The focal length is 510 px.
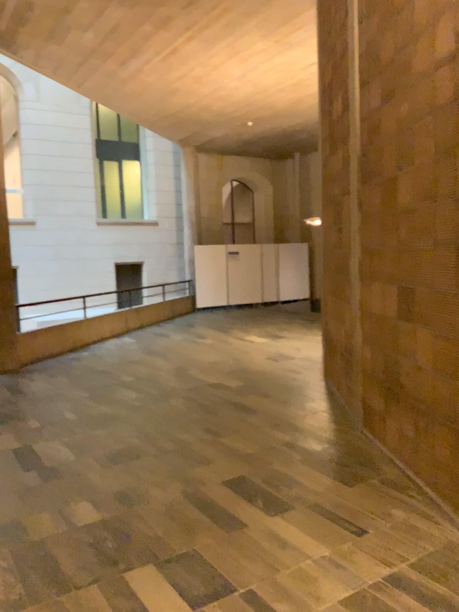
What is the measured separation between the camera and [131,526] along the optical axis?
9.79ft

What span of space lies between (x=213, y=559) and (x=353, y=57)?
3.83m

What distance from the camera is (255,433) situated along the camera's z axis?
14.6 ft

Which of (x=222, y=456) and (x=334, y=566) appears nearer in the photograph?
(x=334, y=566)

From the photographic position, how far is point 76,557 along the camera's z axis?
2699 millimetres

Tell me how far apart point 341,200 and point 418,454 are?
7.54 feet

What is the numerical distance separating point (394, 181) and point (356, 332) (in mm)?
1462

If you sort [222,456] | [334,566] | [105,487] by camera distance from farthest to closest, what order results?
1. [222,456]
2. [105,487]
3. [334,566]

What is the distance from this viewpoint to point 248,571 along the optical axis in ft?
8.29

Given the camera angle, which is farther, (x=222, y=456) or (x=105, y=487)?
(x=222, y=456)

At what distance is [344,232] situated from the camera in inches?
181

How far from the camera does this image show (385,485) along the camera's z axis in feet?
11.0

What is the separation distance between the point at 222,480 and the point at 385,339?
1.55m

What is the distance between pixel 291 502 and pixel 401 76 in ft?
9.21

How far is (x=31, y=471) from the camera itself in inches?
150

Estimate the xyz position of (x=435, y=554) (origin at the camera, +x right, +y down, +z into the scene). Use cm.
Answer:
(104, 127, 261)

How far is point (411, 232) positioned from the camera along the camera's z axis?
3250 millimetres

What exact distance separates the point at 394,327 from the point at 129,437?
2.42 m

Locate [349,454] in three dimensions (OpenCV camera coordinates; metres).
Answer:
(0.91, 1.15, 3.92)

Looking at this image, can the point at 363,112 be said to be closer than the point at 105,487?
No

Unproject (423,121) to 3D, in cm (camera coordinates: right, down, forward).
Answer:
(114, -108, 303)

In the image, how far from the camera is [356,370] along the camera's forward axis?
448 centimetres

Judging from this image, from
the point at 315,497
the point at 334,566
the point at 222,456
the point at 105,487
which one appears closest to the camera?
the point at 334,566
